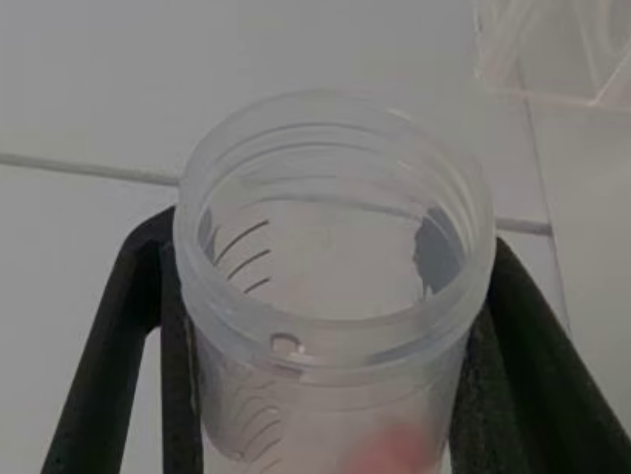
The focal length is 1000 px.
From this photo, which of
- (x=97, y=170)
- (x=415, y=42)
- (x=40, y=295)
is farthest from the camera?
(x=415, y=42)

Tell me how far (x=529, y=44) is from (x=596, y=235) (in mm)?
120

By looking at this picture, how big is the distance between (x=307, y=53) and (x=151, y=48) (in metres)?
0.069

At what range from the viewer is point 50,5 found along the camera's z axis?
1.345ft

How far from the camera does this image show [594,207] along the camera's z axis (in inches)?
15.90

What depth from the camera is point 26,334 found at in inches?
13.19

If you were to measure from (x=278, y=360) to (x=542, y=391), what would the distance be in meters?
0.026

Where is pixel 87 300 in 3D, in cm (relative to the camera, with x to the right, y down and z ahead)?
(-8.2, 2.3, 34.8)

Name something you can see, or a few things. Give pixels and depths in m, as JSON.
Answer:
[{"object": "tube", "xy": [330, 414], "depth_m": 0.106}]

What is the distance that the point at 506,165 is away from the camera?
1.442 ft

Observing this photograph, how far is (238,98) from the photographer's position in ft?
1.357

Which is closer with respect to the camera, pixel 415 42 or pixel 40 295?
pixel 40 295

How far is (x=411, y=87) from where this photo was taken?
0.447 m

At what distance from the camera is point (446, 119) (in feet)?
1.456

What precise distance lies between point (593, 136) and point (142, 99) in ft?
0.596

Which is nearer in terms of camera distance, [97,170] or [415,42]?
[97,170]

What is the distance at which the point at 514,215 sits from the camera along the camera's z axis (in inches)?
16.74

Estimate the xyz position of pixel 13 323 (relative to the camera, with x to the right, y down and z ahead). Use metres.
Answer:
(-0.105, 0.030, 0.335)
